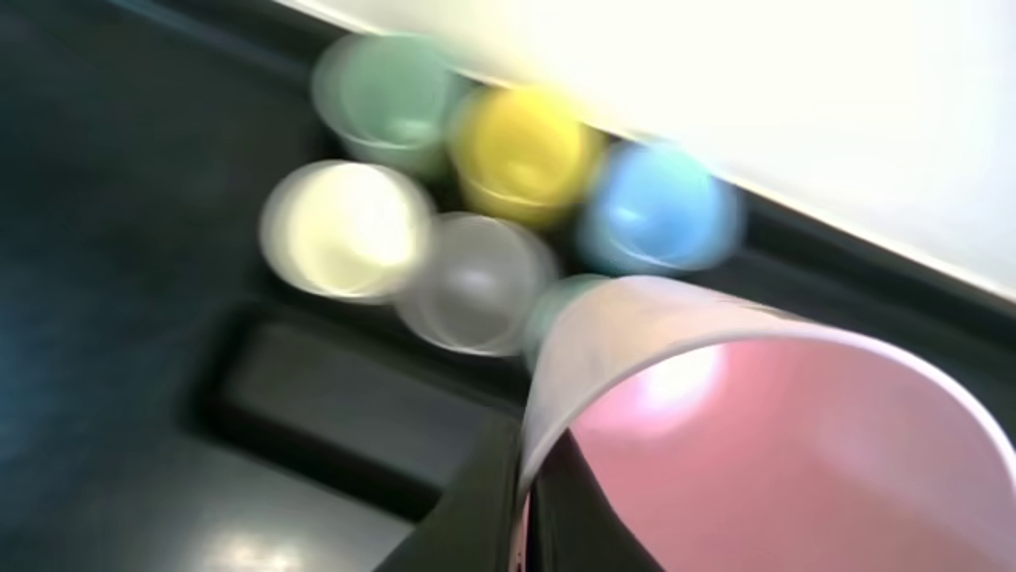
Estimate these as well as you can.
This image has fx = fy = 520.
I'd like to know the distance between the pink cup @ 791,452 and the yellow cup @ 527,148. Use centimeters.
Around 23.1 centimeters.

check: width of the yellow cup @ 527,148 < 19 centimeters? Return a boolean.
True

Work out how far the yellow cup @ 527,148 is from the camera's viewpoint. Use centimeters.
That's 30.8 centimeters.

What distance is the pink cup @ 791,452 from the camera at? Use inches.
Roughly 4.6 inches.

